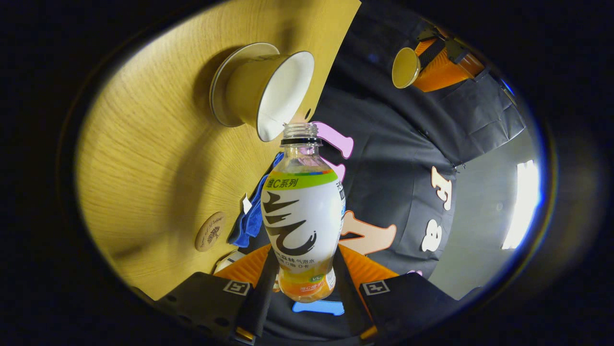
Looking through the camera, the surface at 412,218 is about 67 centimeters away.
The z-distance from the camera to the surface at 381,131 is 75 centimeters.
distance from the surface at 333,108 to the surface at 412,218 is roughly 80 centimeters
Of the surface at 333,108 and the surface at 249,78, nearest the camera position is the surface at 249,78.
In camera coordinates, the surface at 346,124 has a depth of 76 centimeters.
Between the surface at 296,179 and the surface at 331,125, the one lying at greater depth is the surface at 331,125.
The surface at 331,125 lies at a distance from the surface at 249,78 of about 75 centimeters.
